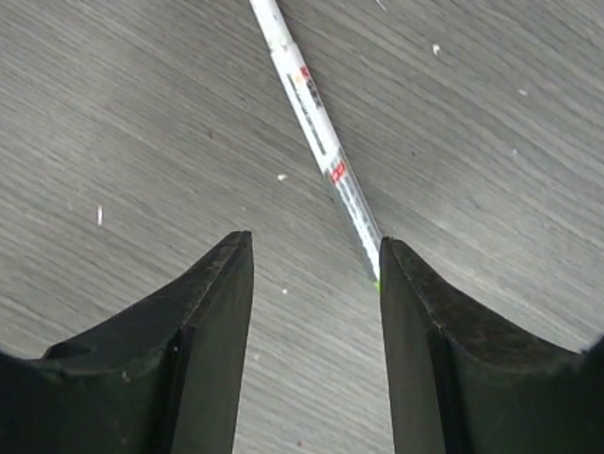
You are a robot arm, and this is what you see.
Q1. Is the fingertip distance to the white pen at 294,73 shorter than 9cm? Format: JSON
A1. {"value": true}

